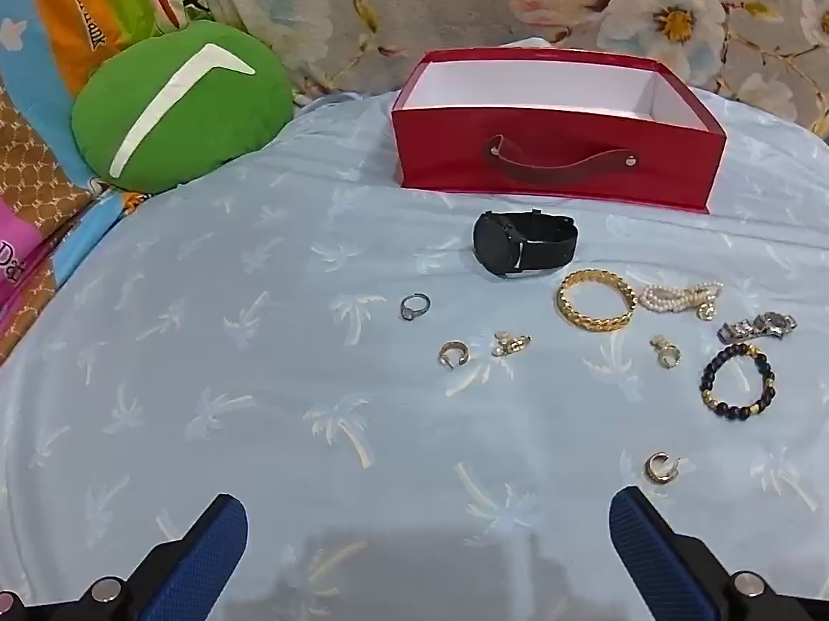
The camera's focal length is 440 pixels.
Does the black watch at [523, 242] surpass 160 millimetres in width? No
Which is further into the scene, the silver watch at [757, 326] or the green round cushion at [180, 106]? The green round cushion
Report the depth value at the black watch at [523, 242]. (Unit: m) Roughly 0.297 metres
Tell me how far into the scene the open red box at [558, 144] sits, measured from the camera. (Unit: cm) Roughly 35.8 centimetres
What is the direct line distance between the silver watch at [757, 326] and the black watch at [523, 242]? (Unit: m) Roughly 0.192 metres
